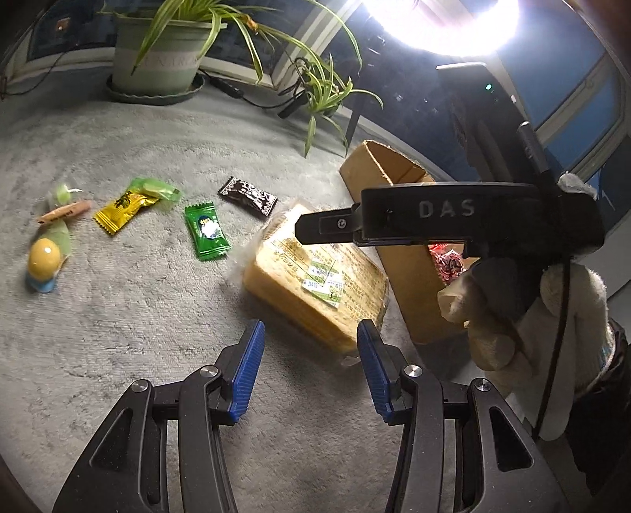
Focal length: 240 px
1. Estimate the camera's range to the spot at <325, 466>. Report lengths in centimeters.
12.3 cm.
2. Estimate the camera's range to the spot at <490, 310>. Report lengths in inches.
4.2 in.
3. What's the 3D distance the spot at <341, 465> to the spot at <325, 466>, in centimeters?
1.3 cm.
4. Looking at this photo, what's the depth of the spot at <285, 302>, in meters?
0.153 m.
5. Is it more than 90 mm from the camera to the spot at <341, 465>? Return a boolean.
True
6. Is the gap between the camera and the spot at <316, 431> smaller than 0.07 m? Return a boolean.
False
